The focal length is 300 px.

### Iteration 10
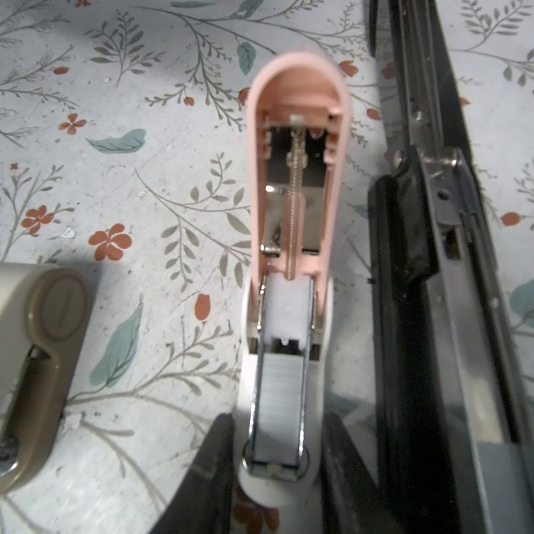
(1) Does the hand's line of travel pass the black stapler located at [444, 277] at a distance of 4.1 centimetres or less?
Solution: no
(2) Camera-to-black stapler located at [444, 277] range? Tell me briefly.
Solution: The depth is 9 centimetres.

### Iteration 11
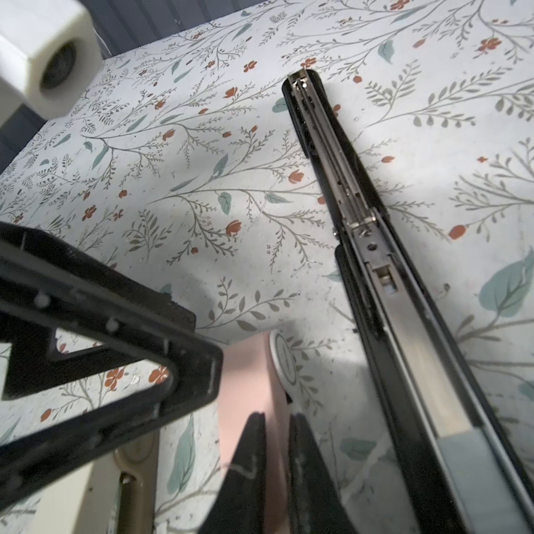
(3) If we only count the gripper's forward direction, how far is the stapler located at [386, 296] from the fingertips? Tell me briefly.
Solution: That'd be 3 centimetres.
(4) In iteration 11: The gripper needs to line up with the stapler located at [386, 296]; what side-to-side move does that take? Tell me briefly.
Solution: Roughly 4 centimetres right.
